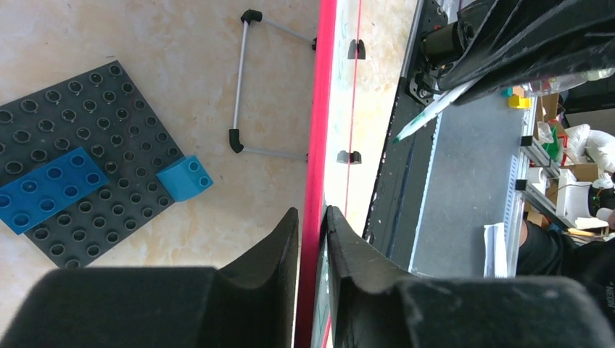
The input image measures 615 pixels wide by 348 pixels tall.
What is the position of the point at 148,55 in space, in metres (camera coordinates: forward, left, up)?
(0.285, 0.151, 0.109)

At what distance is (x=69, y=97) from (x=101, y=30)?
0.218ft

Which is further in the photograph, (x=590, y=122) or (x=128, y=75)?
(x=590, y=122)

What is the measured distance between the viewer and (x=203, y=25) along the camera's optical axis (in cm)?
31.7

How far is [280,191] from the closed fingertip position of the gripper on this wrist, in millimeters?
227

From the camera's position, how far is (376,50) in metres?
0.485

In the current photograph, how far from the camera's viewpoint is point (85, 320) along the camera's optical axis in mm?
30

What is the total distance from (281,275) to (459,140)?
0.634m

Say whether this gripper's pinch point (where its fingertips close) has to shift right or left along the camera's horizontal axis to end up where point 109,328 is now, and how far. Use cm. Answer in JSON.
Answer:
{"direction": "left", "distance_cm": 2.0}

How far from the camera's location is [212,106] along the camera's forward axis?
12.70 inches

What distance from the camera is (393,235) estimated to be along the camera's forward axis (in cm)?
50.1

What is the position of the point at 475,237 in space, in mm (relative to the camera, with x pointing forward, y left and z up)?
(673, -351, -137)

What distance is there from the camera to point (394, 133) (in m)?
0.507

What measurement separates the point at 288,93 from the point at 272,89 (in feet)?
0.074

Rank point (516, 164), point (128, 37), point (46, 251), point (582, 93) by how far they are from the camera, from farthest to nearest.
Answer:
point (582, 93)
point (516, 164)
point (128, 37)
point (46, 251)

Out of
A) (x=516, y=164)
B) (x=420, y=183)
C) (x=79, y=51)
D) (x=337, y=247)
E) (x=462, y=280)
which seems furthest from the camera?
(x=516, y=164)

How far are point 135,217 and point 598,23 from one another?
0.346 meters

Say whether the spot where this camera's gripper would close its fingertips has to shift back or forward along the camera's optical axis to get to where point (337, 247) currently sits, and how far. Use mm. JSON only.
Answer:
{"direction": "back", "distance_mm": 54}

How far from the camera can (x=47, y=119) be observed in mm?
232

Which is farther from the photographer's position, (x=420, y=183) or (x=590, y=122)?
(x=590, y=122)

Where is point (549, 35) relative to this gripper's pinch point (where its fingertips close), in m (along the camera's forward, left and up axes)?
(0.034, -0.140, 0.101)

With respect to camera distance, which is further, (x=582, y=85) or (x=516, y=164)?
(x=582, y=85)

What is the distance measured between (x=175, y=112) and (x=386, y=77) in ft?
1.090

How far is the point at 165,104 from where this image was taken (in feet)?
0.966

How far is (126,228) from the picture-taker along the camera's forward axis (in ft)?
0.863

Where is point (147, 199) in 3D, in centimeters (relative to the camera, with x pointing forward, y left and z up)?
(27.5, 14.6, -2.3)

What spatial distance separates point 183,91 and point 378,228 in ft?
1.089
